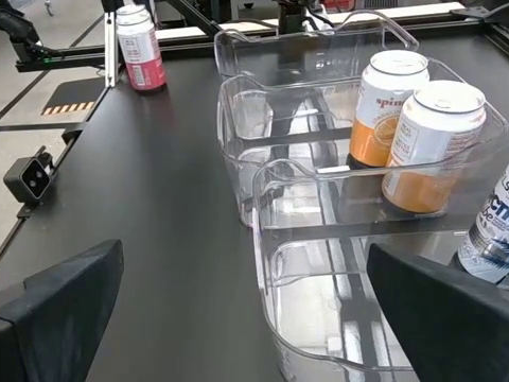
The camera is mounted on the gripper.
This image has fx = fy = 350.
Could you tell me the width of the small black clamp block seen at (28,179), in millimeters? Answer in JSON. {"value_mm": 54}
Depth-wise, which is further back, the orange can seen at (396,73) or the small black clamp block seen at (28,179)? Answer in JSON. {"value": "small black clamp block"}
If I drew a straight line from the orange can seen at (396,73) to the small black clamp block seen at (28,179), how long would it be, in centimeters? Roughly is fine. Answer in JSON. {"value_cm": 45}
